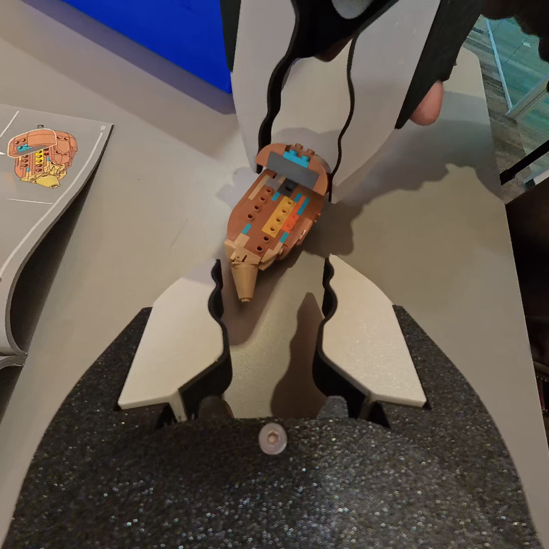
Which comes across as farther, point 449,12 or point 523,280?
point 523,280

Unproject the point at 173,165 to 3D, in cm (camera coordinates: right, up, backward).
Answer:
(-8.1, 8.8, -19.3)

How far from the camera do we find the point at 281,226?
0.152 meters

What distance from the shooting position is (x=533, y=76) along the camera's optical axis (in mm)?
2727

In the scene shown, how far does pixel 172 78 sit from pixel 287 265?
22.3 centimetres

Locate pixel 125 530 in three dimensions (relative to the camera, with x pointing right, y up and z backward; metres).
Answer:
(-0.024, -0.042, -0.039)

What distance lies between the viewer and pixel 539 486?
0.496 feet

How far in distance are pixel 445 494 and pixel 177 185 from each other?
0.210m

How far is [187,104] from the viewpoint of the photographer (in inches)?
8.87

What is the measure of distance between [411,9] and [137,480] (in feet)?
0.526

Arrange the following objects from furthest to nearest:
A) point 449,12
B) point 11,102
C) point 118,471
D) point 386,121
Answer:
point 11,102 > point 386,121 > point 449,12 > point 118,471

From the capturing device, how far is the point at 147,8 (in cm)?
20.9

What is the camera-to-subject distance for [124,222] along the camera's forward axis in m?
0.165

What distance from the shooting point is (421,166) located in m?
0.262

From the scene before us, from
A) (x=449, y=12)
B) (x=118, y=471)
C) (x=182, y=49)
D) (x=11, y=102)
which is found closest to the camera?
(x=118, y=471)

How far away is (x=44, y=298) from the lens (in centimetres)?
13.7

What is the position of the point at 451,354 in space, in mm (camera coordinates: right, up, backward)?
(131, -59, -176)

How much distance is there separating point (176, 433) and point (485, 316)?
24.4 centimetres

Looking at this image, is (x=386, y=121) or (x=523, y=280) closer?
(x=386, y=121)

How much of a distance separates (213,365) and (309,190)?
13.4cm

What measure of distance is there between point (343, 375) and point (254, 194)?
0.125m

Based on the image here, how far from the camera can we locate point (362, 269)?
0.191m

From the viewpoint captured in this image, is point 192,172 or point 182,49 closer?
point 192,172
